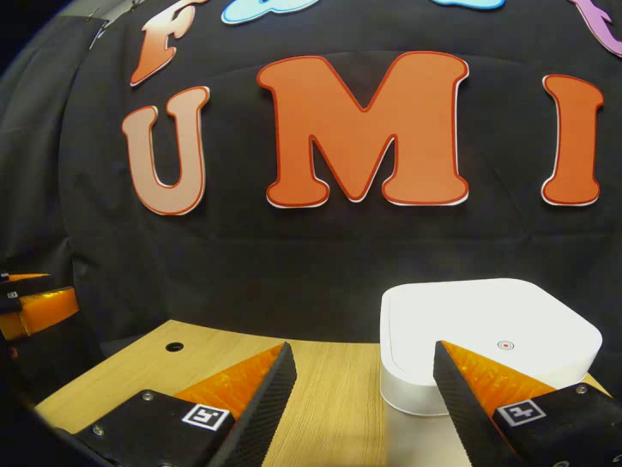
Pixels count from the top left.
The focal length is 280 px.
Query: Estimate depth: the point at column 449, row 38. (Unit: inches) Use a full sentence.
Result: The z-distance from the camera to the point at column 449, row 38 is 11.7 inches.
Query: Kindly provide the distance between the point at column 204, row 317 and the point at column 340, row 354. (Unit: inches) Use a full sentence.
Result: A straight line from the point at column 204, row 317 to the point at column 340, row 354 would be 15.5 inches long.
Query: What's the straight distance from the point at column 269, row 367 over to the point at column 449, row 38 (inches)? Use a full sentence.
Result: The point at column 449, row 38 lies at a distance from the point at column 269, row 367 of about 20.8 inches.
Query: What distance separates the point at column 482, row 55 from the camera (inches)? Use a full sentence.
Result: The z-distance from the camera to the point at column 482, row 55 is 11.5 inches.
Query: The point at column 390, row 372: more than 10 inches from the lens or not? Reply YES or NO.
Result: NO
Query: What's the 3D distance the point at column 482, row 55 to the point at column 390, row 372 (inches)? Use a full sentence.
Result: A string stretched from the point at column 482, row 55 to the point at column 390, row 372 would measure 20.2 inches.
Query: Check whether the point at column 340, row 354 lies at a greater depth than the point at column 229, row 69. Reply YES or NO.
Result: YES
